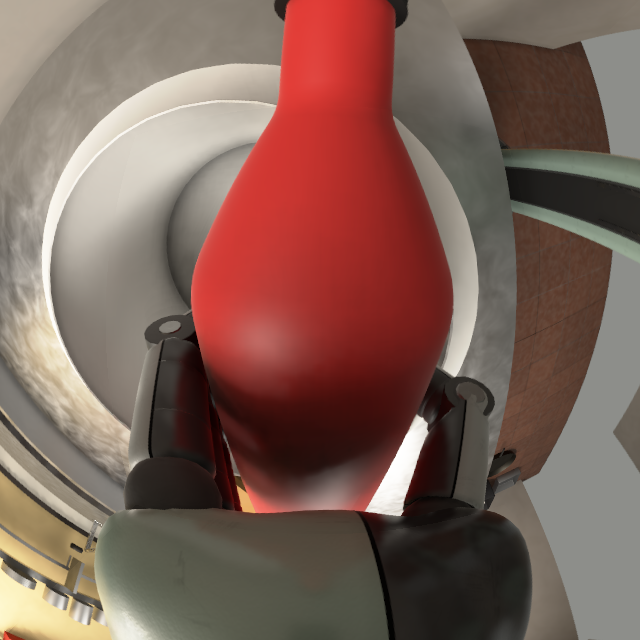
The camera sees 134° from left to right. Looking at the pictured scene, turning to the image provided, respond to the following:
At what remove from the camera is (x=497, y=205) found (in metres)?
0.265

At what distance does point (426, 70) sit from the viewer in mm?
190

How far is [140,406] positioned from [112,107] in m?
0.374

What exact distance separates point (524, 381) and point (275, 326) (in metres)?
2.351

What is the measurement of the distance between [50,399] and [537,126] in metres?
2.225

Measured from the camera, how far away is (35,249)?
261mm

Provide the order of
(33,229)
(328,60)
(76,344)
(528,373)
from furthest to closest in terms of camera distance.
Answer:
(528,373)
(33,229)
(76,344)
(328,60)

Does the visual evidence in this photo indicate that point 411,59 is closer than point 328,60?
No

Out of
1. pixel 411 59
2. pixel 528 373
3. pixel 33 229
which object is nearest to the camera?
pixel 411 59

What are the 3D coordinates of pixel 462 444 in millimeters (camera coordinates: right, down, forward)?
(41, 36, 66)

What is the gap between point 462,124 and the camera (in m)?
0.220

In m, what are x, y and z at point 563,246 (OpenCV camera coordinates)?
(1.489, -0.449, 1.156)

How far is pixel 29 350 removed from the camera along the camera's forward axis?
361 mm

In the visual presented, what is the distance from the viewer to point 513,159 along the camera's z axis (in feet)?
1.985

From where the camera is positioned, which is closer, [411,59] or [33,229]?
[411,59]

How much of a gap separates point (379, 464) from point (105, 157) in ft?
0.656

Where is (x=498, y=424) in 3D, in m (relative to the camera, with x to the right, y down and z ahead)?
(0.390, 0.228, 0.477)

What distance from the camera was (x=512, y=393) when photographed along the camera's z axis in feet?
5.713

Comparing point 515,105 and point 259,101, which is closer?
point 259,101

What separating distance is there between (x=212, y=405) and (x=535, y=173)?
0.924 metres

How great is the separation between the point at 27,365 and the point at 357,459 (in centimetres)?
79.8

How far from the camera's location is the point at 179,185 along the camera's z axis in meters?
0.235

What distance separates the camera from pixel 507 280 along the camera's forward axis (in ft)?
1.030
